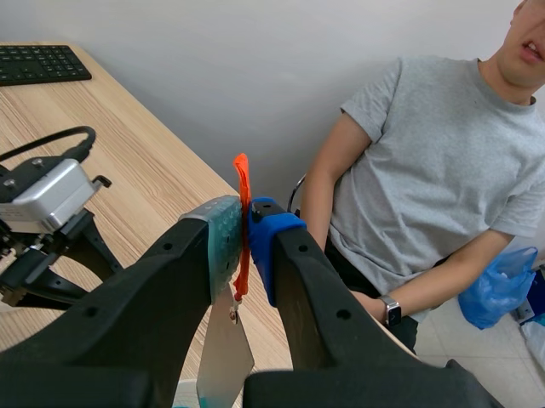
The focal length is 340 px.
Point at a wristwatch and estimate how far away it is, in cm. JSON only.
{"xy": [392, 306], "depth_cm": 70.9}
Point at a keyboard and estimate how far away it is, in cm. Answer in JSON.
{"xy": [25, 64], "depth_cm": 64.8}
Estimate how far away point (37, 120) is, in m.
0.578
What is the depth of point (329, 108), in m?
0.964
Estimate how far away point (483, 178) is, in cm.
70.6
